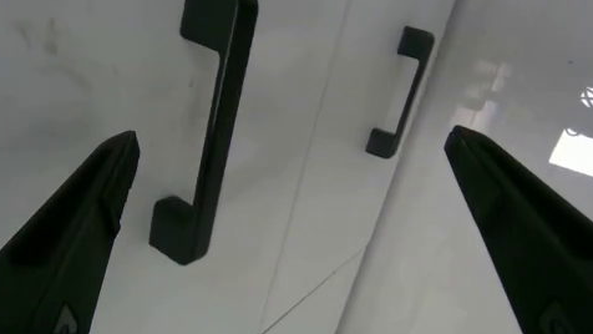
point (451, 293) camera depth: 53.8cm
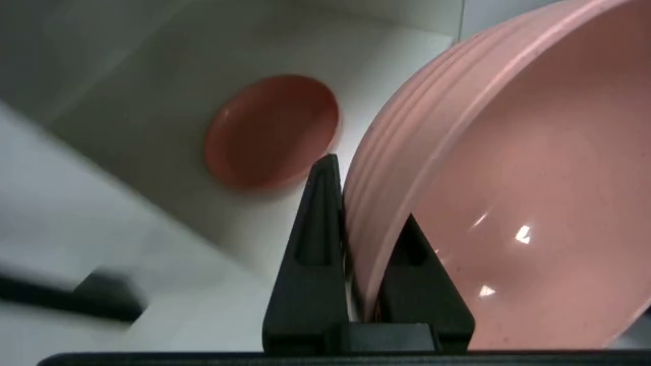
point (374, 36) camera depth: 46.6cm
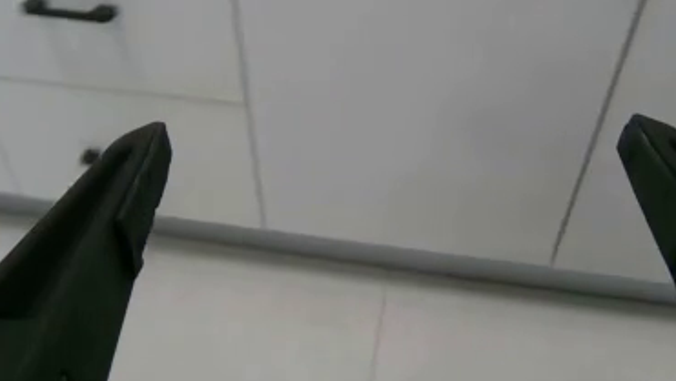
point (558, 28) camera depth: 56.1cm
